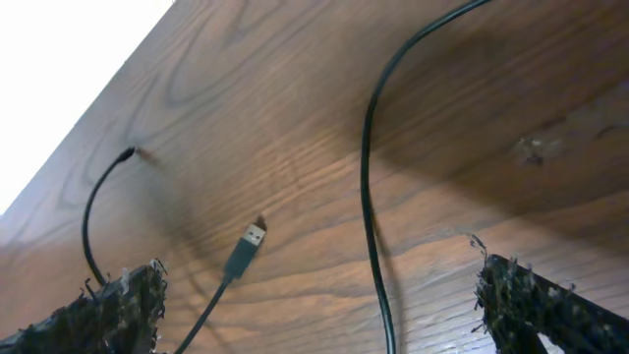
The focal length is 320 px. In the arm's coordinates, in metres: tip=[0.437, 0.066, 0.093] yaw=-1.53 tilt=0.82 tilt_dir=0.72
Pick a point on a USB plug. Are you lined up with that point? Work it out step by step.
USB plug: pixel (250, 241)
Where the gripper would land if it went straight down: (414, 264)
Gap right in the image ≈ -0.125 m
Gap up in the image ≈ 0.010 m
Image right, in the arm's axes = (cos(yaw), sin(yaw)) = (cos(-1.53), sin(-1.53)) = (0.041, -0.999)
Image up, in the arm's axes = (-sin(yaw), cos(yaw)) = (0.999, 0.041)
Move = gap right * image right + gap up * image up = -0.125 * (0.041, -0.999) + 0.010 * (0.999, 0.041) = (0.005, 0.125) m
New position = tip + move = (0.437, 0.066) + (0.005, 0.125) = (0.442, 0.191) m
Length of the move = sqrt(0.005^2 + 0.125^2) = 0.125 m
Lined up (within 0.02 m)? 0.125 >= 0.02, so no
